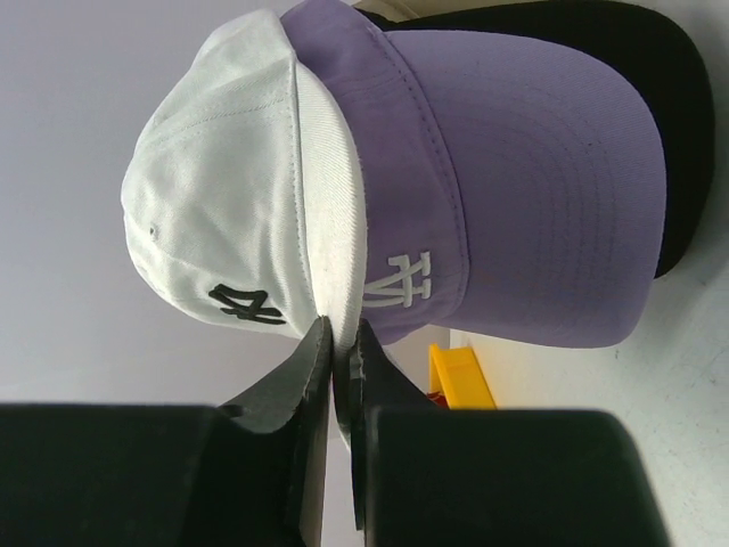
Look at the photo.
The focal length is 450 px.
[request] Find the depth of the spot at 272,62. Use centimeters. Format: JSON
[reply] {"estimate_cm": 13.8}
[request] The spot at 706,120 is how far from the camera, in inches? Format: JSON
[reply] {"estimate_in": 6.7}
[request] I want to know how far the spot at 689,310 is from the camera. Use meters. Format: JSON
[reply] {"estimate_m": 0.204}
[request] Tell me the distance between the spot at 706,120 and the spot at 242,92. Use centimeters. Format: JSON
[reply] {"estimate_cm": 17.2}
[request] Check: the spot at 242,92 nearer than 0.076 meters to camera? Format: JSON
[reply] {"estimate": false}
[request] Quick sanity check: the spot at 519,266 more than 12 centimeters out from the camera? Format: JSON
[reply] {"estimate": true}
